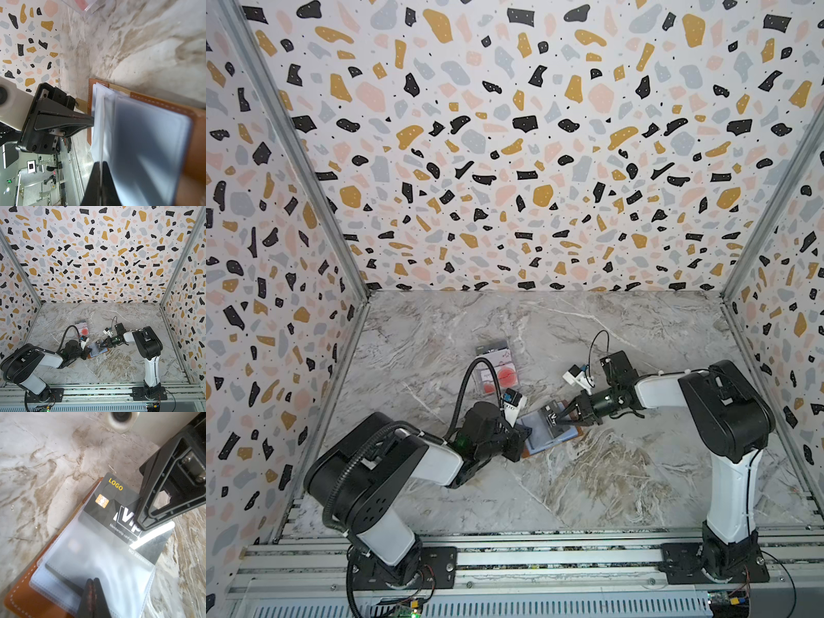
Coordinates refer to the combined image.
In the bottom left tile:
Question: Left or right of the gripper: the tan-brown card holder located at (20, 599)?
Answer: left

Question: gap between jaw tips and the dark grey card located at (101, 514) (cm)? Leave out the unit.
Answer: 5.8

